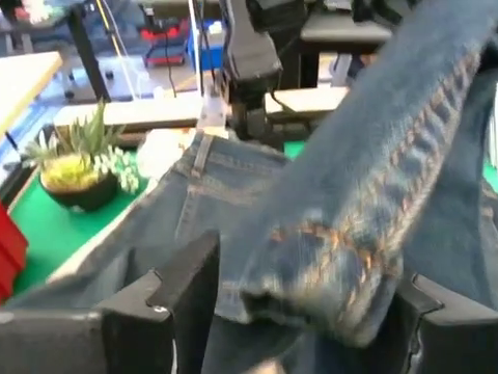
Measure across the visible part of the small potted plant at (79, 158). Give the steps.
Real span ≈ 12.1 cm
Opposite edges: (64, 128), (103, 205)
Apparent span = √((103 − 64)² + (205 − 128)²) = 86 px
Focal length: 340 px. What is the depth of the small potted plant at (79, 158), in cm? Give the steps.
Depth = focal length × real span / apparent span = 340 × 12.1 / 86 = 47.8 cm
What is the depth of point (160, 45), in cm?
291.3
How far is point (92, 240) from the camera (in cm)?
43.8
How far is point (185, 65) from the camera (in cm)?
270.7
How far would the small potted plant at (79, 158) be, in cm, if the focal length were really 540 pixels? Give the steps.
Depth = focal length × real span / apparent span = 540 × 12.1 / 86 = 76.0 cm
